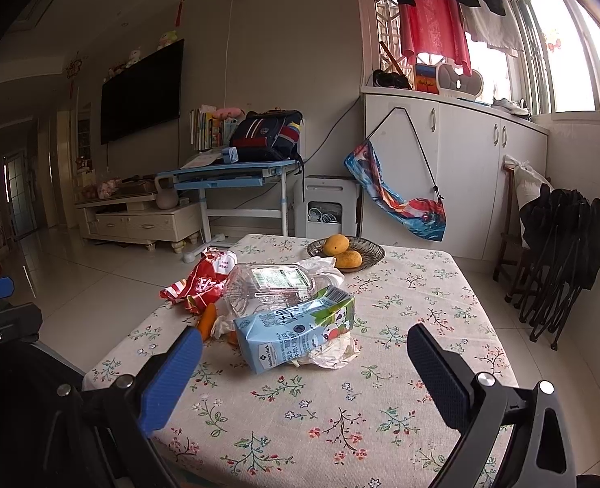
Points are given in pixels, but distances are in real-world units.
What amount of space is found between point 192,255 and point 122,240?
850 mm

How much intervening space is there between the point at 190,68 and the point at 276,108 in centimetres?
83.1

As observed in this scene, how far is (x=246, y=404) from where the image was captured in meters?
0.193

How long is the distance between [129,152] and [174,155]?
0.642 m

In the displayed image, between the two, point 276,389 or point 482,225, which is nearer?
point 276,389

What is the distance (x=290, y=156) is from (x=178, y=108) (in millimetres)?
1123

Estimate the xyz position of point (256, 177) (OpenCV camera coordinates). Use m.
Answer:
(-0.213, -0.325, 1.179)

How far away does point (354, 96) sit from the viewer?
1.307 metres

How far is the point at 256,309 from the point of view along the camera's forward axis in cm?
25.8

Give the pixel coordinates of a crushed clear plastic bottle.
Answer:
(271,288)

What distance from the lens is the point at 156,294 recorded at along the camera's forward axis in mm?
1133

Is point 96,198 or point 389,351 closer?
point 389,351

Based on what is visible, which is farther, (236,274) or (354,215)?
(354,215)

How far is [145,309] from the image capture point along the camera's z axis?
101.0cm

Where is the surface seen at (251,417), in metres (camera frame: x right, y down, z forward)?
(-0.044, 0.152, 0.179)

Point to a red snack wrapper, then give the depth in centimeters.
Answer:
[200,284], 36.5 centimeters

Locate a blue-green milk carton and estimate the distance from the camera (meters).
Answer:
(296, 333), 0.215 meters

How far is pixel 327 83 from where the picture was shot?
1314 millimetres

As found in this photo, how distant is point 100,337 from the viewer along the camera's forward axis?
2.583ft

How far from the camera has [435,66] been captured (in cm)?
114.5
